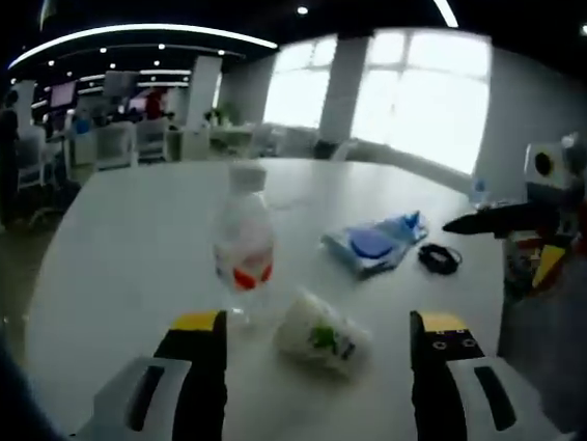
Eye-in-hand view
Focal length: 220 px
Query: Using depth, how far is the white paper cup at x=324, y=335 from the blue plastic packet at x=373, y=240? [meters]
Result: Approximately 0.314 m
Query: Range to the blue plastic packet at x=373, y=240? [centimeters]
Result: Approximately 44.5 cm
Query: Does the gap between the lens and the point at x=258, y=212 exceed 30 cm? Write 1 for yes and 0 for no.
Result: 0
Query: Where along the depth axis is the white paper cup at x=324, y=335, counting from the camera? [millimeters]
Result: Approximately 173 mm
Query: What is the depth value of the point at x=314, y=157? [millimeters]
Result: Approximately 2713 mm
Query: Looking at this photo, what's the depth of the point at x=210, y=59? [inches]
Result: Approximately 164.4 in
